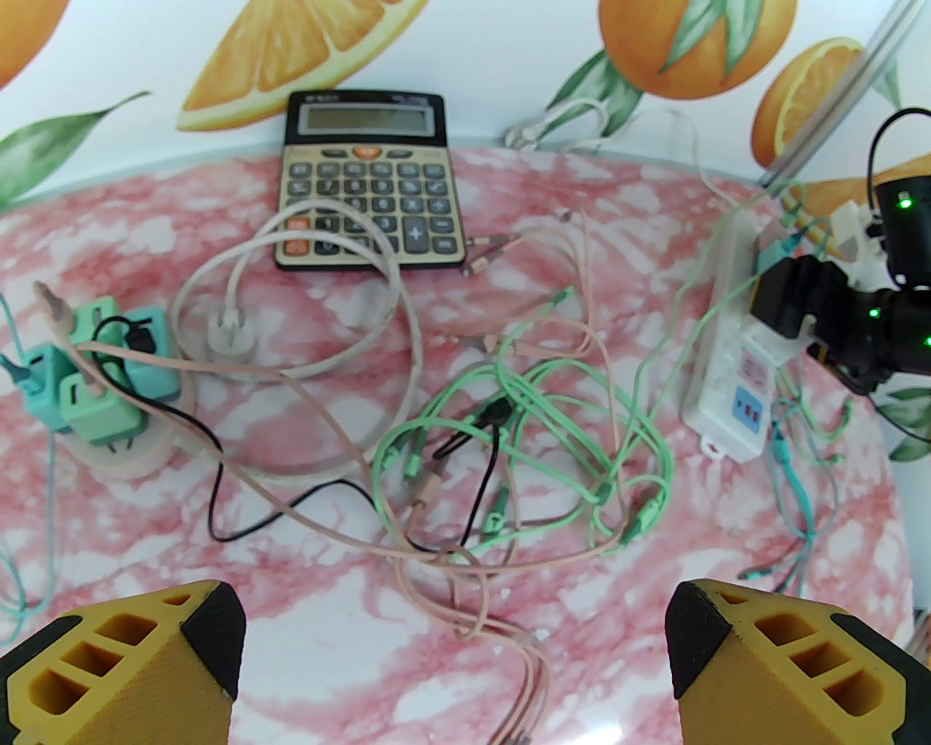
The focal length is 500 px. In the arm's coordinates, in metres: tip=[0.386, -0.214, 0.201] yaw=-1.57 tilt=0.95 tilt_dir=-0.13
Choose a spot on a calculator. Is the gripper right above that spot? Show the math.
Calculator: at (373, 151)
Spot straight below the gripper: (365, 601)
Gap right in the picture ~ -0.018 m
Gap up in the picture ~ 0.334 m
Picture right, in the arm's axes = (cos(yaw), sin(yaw)) = (cos(-1.57), sin(-1.57)) = (0.001, -1.000)
Picture up, in the arm's axes = (-sin(yaw), cos(yaw)) = (1.000, 0.001)
Move = gap right * picture right + gap up * picture up = -0.018 * (0.001, -1.000) + 0.334 * (1.000, 0.001) = (0.334, 0.018) m
Target = tip + move = (0.386, -0.214) + (0.334, 0.018) = (0.720, -0.196) m
Length of the move = sqrt(0.334**2 + 0.018**2) = 0.334 m
Lined up (within 0.02 m)? 0.334 >= 0.02, so no
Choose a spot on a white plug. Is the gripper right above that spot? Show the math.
White plug: at (230, 329)
Spot straight below the gripper: (365, 601)
Gap right in the picture ~ -0.097 m
Gap up in the picture ~ 0.159 m
Picture right, in the arm's axes = (cos(yaw), sin(yaw)) = (cos(-1.57), sin(-1.57)) = (0.001, -1.000)
Picture up, in the arm's axes = (-sin(yaw), cos(yaw)) = (1.000, 0.001)
Move = gap right * picture right + gap up * picture up = -0.097 * (0.001, -1.000) + 0.159 * (1.000, 0.001) = (0.159, 0.097) m
Target = tip + move = (0.386, -0.214) + (0.159, 0.097) = (0.545, -0.117) m
Length of the move = sqrt(0.159**2 + 0.097**2) = 0.186 m
Lined up (within 0.02 m)? 0.186 >= 0.02, so no
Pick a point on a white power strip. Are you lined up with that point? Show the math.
White power strip: at (732, 391)
Spot straight below the gripper: (365, 601)
Gap right in the picture ~ 0.278 m
Gap up in the picture ~ 0.141 m
Picture right, in the arm's axes = (cos(yaw), sin(yaw)) = (cos(-1.57), sin(-1.57)) = (0.001, -1.000)
Picture up, in the arm's axes = (-sin(yaw), cos(yaw)) = (1.000, 0.001)
Move = gap right * picture right + gap up * picture up = 0.278 * (0.001, -1.000) + 0.141 * (1.000, 0.001) = (0.141, -0.278) m
Target = tip + move = (0.386, -0.214) + (0.141, -0.278) = (0.527, -0.492) m
Length of the move = sqrt(0.141**2 + (-0.278)**2) = 0.312 m
Lined up (within 0.02 m)? 0.312 >= 0.02, so no
